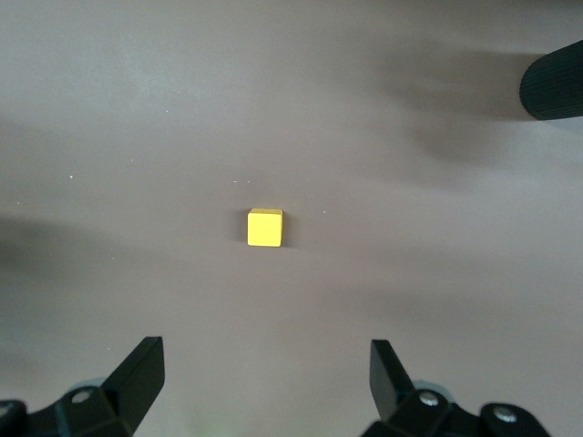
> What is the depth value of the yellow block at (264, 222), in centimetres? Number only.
52.0
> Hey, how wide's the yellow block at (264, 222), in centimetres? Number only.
5.0
